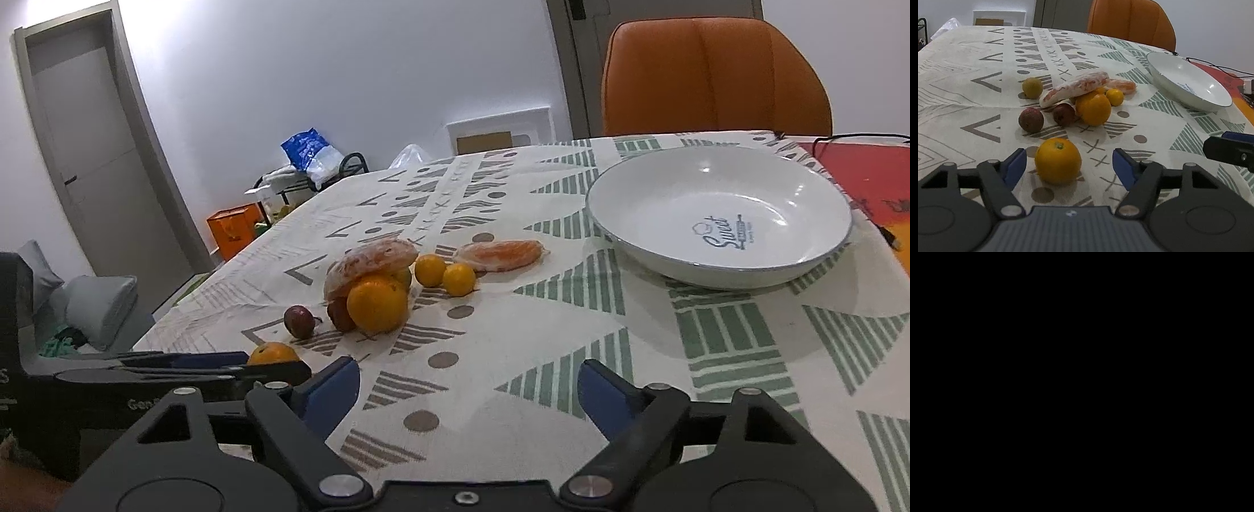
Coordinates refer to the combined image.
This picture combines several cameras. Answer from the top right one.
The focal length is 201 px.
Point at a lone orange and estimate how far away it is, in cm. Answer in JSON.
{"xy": [1058, 160], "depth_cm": 14.8}
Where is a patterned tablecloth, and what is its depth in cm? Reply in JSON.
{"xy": [937, 97], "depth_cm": 21.3}
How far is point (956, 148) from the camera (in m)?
0.163
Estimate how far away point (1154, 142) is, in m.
0.226
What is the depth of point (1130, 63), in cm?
41.4
